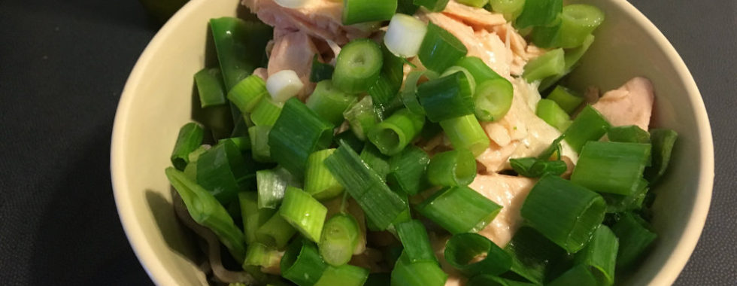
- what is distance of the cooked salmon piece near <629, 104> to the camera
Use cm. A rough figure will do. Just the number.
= 21
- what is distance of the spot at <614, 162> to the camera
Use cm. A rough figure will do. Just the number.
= 19
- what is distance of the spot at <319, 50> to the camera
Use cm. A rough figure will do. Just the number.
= 22
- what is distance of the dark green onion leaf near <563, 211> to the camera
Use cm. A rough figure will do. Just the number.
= 18
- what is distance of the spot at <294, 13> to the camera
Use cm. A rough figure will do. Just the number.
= 22
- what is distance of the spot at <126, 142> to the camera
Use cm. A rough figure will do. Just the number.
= 20
